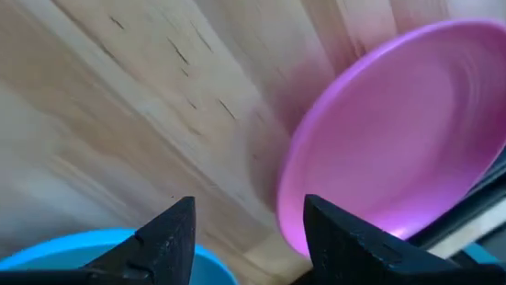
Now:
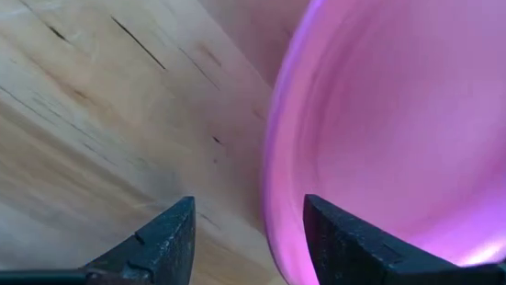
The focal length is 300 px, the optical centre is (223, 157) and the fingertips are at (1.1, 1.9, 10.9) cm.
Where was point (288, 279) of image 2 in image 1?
[286, 238]
